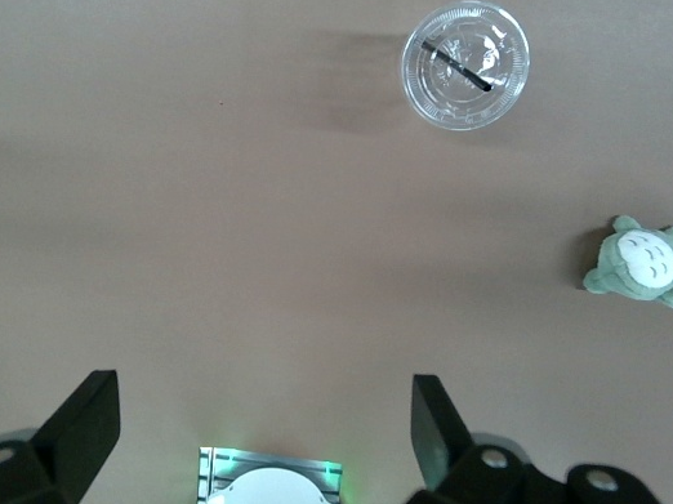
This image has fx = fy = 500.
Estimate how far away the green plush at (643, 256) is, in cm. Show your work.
Real span ≈ 7.2 cm
Edges: (636, 298), (649, 231)
Apparent span = √((649 - 636)² + (298 - 231)²) = 68 px
Depth = focal length × real span / apparent span = 500 × 7.2 / 68 = 52.9 cm
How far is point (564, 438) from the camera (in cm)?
65.6
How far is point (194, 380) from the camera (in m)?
0.654
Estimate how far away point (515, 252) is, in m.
0.582
